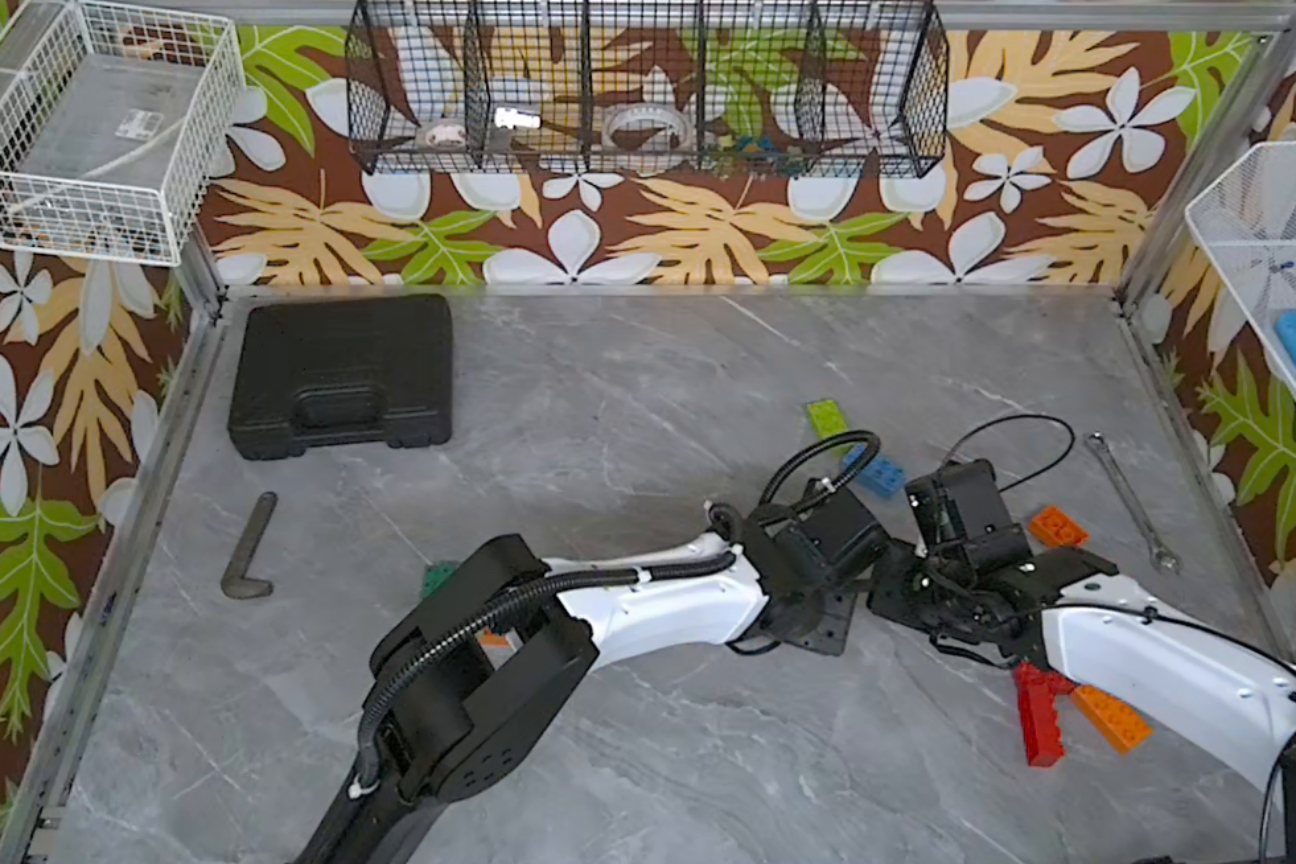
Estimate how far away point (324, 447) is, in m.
1.084
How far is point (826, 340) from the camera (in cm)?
119.4
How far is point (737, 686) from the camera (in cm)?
91.3
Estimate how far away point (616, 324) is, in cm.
120.8
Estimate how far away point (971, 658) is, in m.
0.738
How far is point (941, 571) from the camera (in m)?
0.765
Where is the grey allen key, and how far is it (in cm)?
(235, 581), 96.9 cm
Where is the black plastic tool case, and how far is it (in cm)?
(297, 383), 105.9 cm
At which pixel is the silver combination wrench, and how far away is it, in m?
(1095, 436), 1.086 m
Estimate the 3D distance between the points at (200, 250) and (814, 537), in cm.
85.8
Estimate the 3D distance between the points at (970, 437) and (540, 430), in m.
0.525
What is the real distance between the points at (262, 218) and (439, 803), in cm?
84.7
